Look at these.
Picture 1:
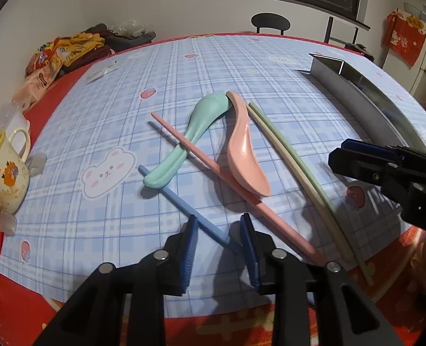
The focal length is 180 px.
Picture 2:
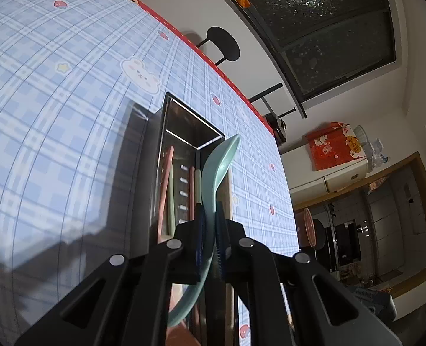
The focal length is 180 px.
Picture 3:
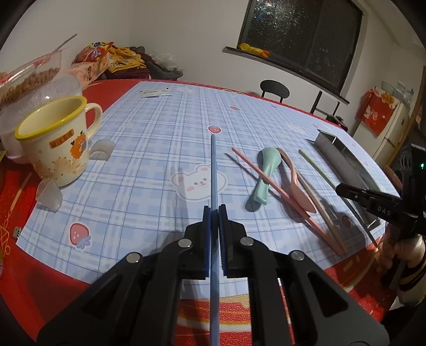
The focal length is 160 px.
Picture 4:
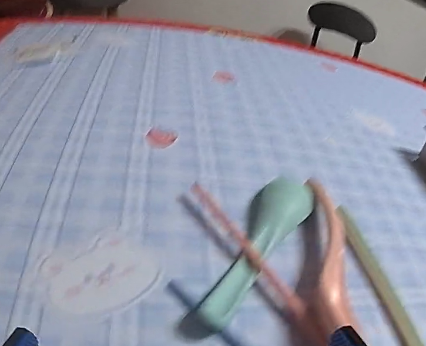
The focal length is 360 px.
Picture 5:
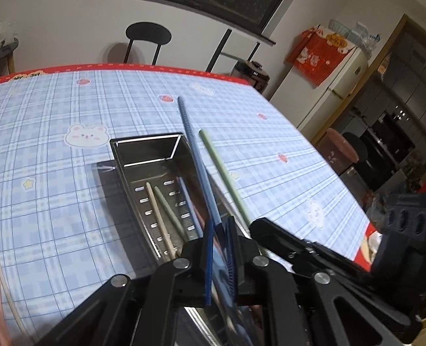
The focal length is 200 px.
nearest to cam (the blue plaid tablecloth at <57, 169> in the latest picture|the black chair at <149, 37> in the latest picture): the blue plaid tablecloth
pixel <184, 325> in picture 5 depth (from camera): 14.0 cm
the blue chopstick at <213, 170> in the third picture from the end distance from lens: 15.4 cm
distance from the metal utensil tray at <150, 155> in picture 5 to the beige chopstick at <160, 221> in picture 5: 8.9 cm
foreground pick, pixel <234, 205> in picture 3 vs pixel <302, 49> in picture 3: pixel <234, 205> in picture 3
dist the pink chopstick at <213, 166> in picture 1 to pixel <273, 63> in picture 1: 28.4 cm
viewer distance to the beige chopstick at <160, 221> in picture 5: 19.9 cm
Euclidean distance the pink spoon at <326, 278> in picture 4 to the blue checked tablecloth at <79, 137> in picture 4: 21.0 cm
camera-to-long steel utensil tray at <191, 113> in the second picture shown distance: 18.8 cm
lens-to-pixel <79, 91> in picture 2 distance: 12.2 cm
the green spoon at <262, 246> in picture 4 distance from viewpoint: 21.1 cm
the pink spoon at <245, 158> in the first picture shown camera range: 14.1 cm
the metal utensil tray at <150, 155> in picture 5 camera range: 24.4 cm
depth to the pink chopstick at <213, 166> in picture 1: 14.7 cm
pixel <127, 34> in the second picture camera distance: 19.6 cm
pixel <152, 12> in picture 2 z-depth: 28.0 cm
